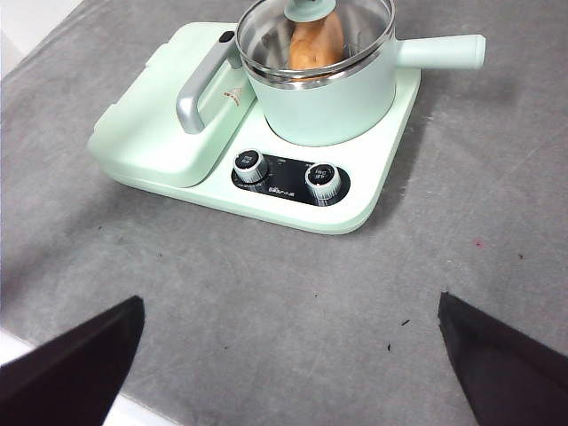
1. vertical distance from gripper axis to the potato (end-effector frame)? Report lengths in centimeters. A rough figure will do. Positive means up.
8
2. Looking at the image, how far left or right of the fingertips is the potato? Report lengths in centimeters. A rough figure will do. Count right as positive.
2
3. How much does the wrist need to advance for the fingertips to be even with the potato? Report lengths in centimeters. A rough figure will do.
32
